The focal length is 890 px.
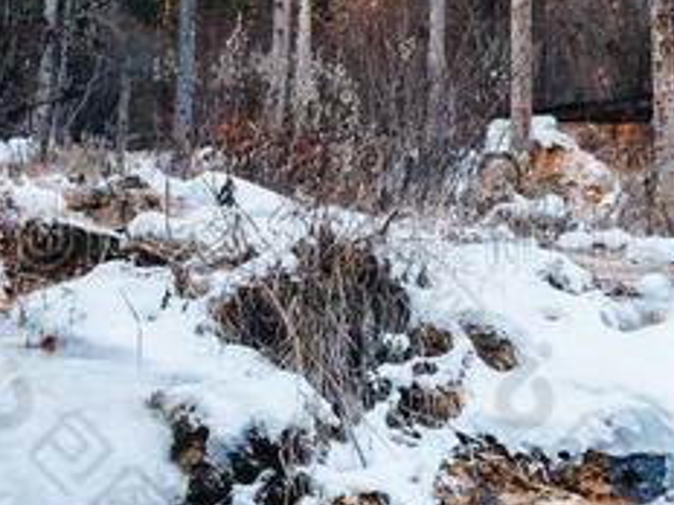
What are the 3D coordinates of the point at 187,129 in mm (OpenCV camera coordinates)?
(-1235, -1029, 7340)

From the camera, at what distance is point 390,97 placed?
4.17 m

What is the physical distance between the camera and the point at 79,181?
5.59 meters

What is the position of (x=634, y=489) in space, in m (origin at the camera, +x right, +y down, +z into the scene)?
(0.87, 0.69, 2.64)

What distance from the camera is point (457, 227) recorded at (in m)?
4.35

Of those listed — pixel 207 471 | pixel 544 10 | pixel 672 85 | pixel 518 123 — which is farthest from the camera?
pixel 544 10

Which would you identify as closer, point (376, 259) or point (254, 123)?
point (376, 259)

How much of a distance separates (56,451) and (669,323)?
8.03 ft

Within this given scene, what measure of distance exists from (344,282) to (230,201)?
3.64ft

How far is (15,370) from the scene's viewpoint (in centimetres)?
274

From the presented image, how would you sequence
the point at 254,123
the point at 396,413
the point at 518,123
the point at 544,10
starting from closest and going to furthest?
the point at 396,413 → the point at 254,123 → the point at 518,123 → the point at 544,10

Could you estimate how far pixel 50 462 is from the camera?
2371 millimetres

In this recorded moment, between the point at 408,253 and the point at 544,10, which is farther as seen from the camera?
the point at 544,10

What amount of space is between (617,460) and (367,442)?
79 cm

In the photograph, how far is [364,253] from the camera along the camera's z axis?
3.01 meters

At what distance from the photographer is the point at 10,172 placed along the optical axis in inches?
223

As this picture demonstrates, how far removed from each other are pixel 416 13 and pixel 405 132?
450 inches

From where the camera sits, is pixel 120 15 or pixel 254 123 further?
pixel 120 15

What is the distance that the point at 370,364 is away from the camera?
2835 mm

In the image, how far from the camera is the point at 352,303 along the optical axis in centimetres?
291

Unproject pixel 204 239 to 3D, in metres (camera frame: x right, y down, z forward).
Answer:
(-0.52, -0.06, 3.56)

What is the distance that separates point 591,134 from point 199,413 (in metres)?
12.4

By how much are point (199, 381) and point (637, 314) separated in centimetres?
201
